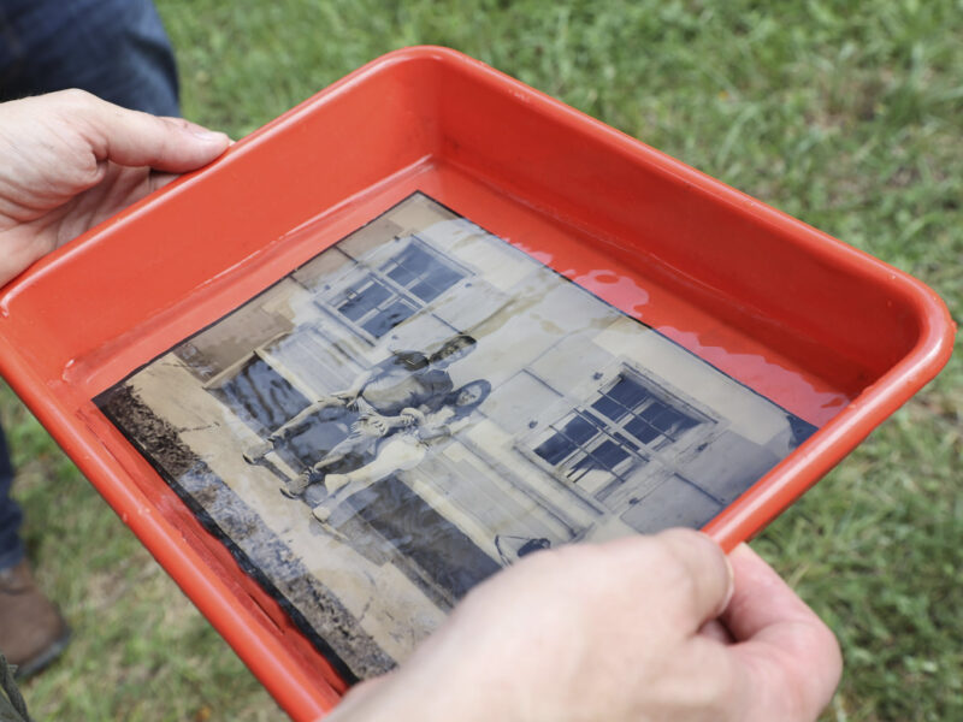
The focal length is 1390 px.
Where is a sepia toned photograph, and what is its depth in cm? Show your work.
Pixel: (432, 430)
Edges: (129, 439), (808, 425)
Size in pixels = sqrt((808 - 129)^2 + (439 - 425)^2) = 679 px
Actual size ≈ 22.0 cm
Distance = focal length * actual size / size in pixels = 1390 * 22.0 / 679 = 45.0 cm
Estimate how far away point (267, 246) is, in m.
0.513
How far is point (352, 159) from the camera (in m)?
0.524
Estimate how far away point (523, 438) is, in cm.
44.5
